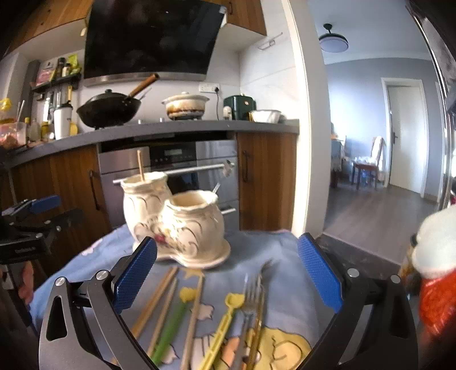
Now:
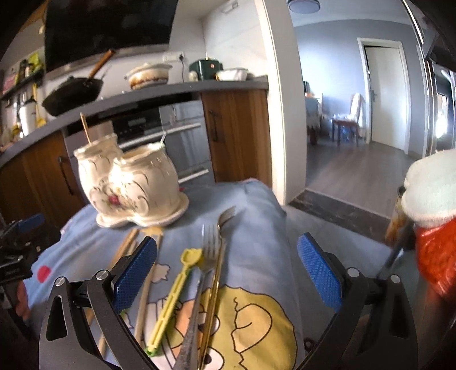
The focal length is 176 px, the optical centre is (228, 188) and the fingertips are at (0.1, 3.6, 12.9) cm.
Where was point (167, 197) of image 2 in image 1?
[215, 244]
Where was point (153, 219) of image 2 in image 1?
[197, 261]
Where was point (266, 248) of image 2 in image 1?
[298, 297]
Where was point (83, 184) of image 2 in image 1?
[127, 216]
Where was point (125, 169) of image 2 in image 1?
[180, 215]
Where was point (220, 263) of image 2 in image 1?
[261, 308]
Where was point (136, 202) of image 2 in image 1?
[186, 246]
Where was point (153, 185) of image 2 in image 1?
[205, 233]
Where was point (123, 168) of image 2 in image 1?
[178, 214]
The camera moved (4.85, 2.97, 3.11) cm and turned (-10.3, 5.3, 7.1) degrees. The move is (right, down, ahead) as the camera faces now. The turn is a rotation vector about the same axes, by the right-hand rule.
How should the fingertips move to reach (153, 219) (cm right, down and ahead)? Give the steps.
Match in image 1: (197, 261)
Lens distortion: too large to triangulate
Estimated depth ≈ 23.6 cm
Right of the camera ≈ -10.8 cm
Down from the camera ≈ 4.5 cm
Offset = (right, down, depth) − fingertips = (-10.8, 4.5, 23.6) − (0.1, 3.6, 12.9) = (-10.9, 0.9, 10.7) cm
Between the fingers? no
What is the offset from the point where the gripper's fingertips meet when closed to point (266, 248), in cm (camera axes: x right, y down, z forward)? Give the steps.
Match in image 1: (298, 297)
Lens distortion: too large to triangulate
Estimated depth ≈ 19.2 cm
Right of the camera ≈ 4.4 cm
Down from the camera ≈ 7.0 cm
Offset = (right, down, depth) − fingertips = (4.4, 7.0, 19.2) − (0.1, 3.6, 12.9) = (4.3, 3.4, 6.3) cm
Between the fingers? no
